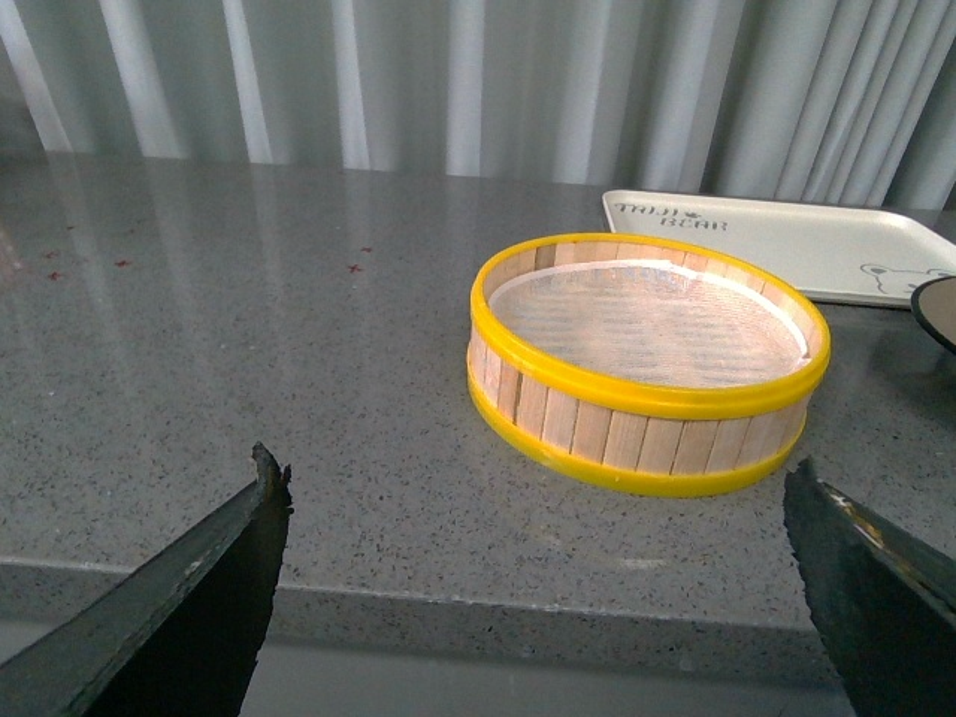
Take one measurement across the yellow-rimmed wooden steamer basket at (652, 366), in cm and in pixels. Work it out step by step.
Physical size ~ 18.4 cm
Edge pixels: (473, 333), (811, 395)
Apparent size = sqrt((811 - 473)**2 + (395 - 333)**2) = 344 px
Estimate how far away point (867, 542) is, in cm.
8.0
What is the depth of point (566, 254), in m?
0.46
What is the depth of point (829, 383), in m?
0.42
